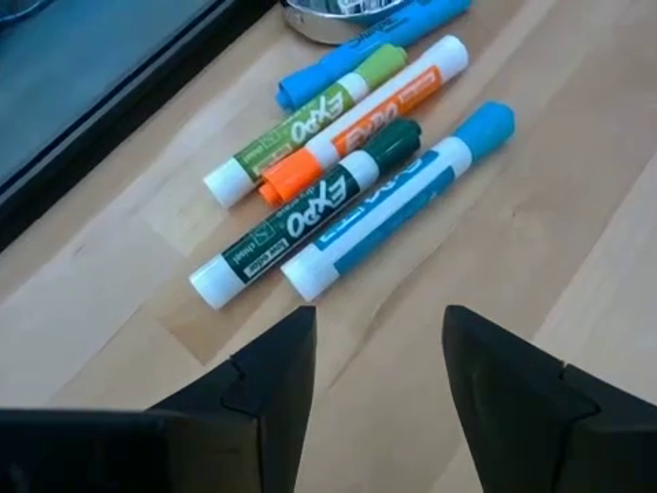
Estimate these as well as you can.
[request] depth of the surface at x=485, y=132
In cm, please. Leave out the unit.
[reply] 18.9
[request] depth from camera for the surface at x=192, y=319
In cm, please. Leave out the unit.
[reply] 19.0
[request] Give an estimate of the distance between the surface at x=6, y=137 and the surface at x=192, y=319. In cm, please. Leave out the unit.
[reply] 200.8
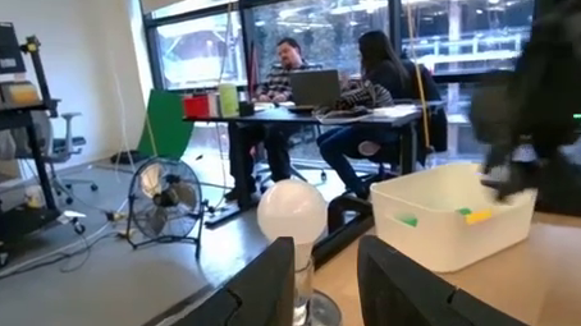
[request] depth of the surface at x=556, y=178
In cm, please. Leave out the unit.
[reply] 37.4
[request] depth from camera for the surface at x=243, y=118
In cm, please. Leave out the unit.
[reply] 253.2
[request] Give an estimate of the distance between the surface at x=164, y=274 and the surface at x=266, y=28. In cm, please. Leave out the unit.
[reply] 262.2
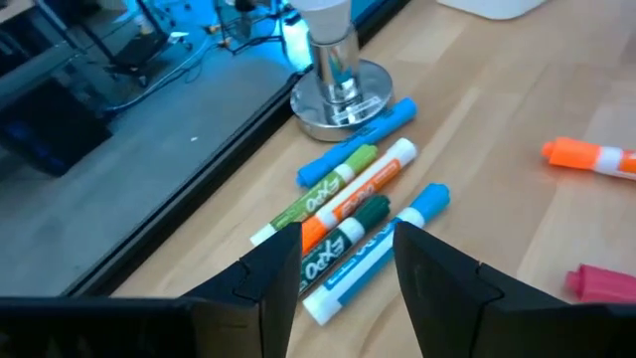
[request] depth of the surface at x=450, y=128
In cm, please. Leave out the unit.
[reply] 26.6
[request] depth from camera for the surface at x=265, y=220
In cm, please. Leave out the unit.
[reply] 26.1
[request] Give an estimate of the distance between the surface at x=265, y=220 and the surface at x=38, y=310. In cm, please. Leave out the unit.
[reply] 22.8
